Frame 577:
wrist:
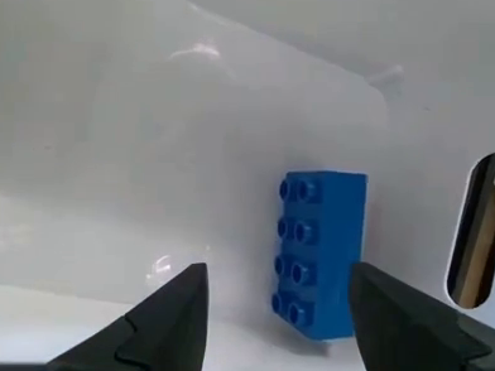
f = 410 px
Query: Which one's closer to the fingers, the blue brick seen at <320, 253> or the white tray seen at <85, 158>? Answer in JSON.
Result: {"value": "blue brick"}
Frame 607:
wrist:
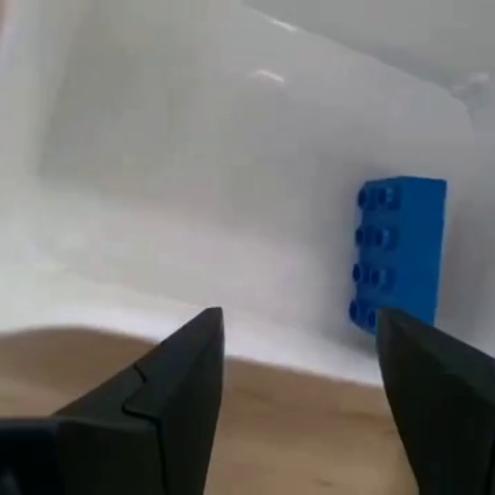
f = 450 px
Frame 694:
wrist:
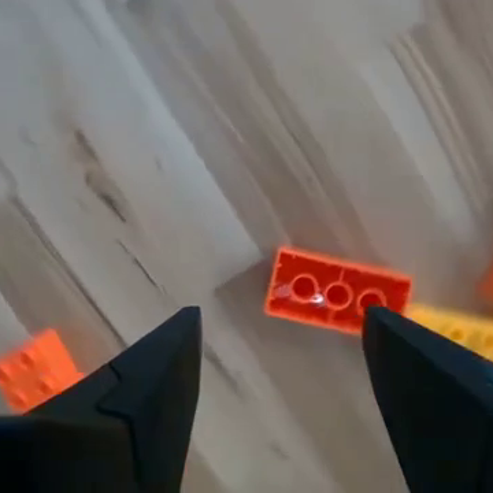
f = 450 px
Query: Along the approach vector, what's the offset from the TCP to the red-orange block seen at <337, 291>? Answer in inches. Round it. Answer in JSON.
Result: {"value_in": 4}
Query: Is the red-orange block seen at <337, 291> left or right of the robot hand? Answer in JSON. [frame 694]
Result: {"value": "right"}
